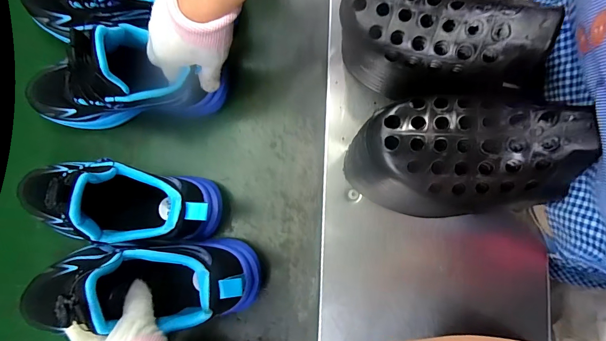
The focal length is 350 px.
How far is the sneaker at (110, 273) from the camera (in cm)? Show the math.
Edge pixels: (21, 294), (262, 284)
Actual size across the line of sight ≈ 22.9 cm
Apparent size = √((262 − 21)² + (294 − 284)²) = 241 px
Depth = focal length × actual size / apparent size = 350 × 22.9 / 241 = 33.3 cm
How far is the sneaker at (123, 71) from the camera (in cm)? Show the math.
Edge pixels: (25, 97), (225, 70)
Actual size across the line of sight ≈ 21.3 cm
Apparent size = √((225 − 25)² + (97 − 70)²) = 202 px
Depth = focal length × actual size / apparent size = 350 × 21.3 / 202 = 36.9 cm
